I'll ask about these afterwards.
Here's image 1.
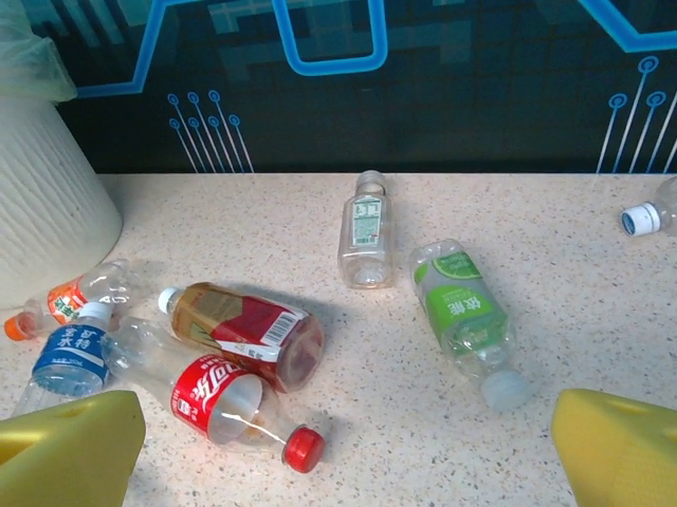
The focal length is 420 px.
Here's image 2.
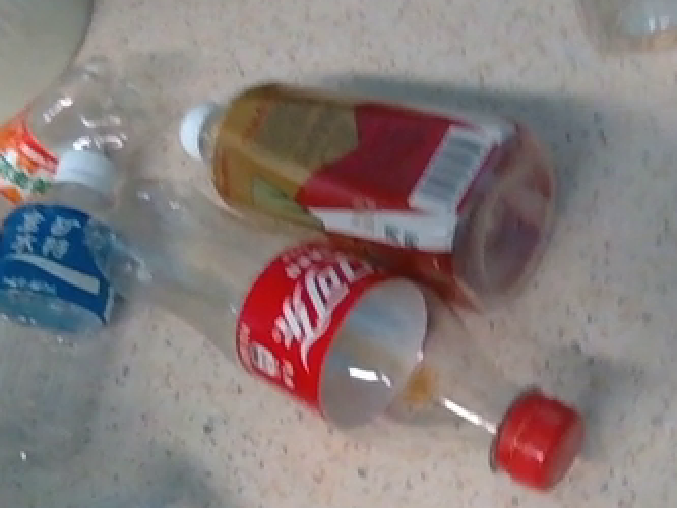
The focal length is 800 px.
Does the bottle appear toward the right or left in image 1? Left.
